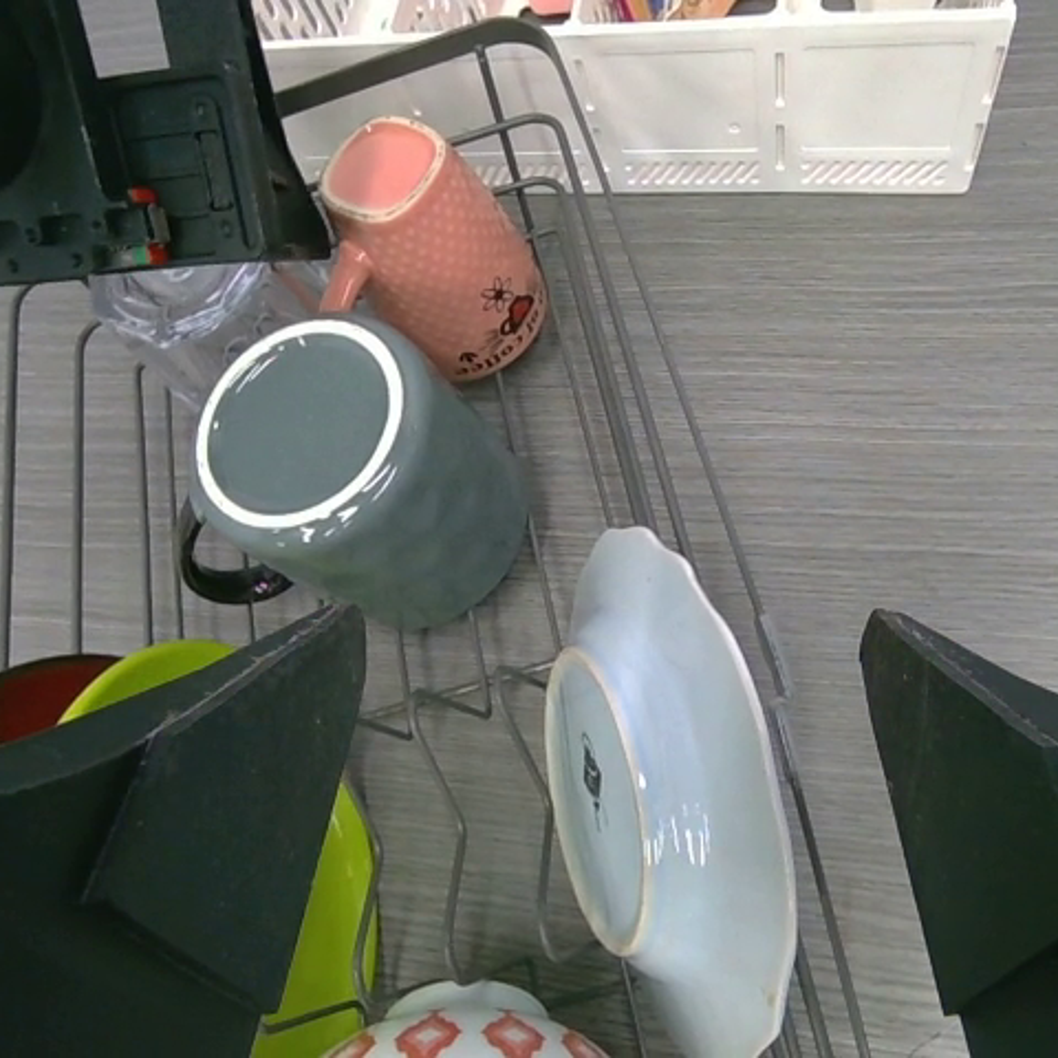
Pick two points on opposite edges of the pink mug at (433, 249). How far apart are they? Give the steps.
Physical size ≈ 10.0 cm
Edges: (321, 189), (546, 311)
Size in pixels = √((546 − 321)² + (311 − 189)²) = 256 px
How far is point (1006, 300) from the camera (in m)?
0.357
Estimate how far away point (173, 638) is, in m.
0.368
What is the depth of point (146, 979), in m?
0.084
